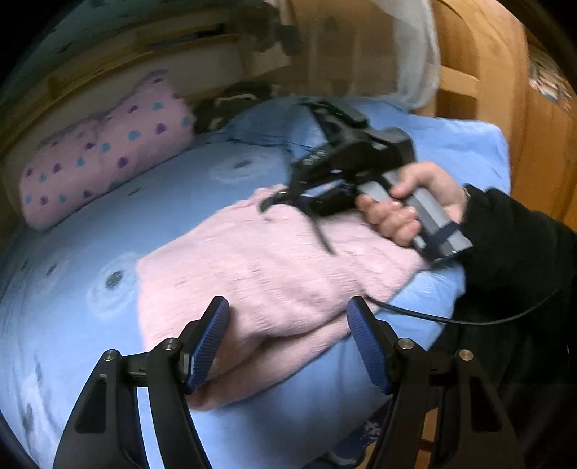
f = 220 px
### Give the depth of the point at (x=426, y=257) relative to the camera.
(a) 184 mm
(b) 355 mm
a

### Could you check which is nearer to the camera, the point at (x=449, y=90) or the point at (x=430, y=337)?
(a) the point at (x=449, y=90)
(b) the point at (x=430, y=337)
b

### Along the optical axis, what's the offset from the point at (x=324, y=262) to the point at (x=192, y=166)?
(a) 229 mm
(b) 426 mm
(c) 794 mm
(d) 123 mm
b

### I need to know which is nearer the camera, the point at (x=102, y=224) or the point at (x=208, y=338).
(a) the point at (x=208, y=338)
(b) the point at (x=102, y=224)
a

